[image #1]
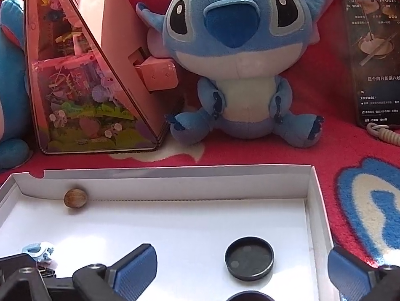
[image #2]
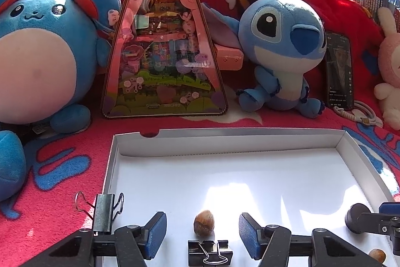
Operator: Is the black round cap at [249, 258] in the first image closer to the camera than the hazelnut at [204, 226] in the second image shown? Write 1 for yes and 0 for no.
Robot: 0
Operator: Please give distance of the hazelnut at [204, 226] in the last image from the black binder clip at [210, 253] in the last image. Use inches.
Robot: Approx. 0.9 inches
